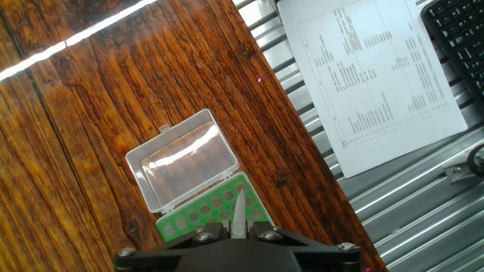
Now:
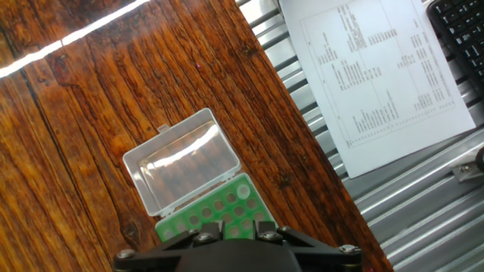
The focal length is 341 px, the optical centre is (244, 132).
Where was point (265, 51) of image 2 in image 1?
[264, 53]
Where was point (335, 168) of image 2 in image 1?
[331, 168]
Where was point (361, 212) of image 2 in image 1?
[356, 211]
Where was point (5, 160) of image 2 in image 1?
[12, 158]
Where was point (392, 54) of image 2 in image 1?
[387, 56]
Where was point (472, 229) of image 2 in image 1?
[464, 227]
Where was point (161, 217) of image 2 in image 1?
[162, 214]
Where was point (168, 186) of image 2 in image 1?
[169, 184]
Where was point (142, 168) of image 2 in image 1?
[144, 167]
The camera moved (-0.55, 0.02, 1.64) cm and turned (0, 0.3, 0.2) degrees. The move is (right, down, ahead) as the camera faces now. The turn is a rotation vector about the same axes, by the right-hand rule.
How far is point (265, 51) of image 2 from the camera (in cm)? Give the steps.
In image 1: (264, 53)
Lens distortion: small
With the camera's turn undone = (264, 53) rotated by (0, -0.3, -0.2) degrees = (262, 53)
Parallax in x = 262 - 265 = -3 px, too small to triangulate
Depth by eye ≈ 54.2 cm
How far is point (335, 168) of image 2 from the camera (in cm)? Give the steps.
In image 1: (331, 168)
Lens distortion: small
With the camera's turn undone = (331, 168) rotated by (0, -0.3, -0.2) degrees = (329, 168)
Parallax in x = 329 - 335 = -6 px, too small to triangulate
Depth by eye ≈ 53.8 cm
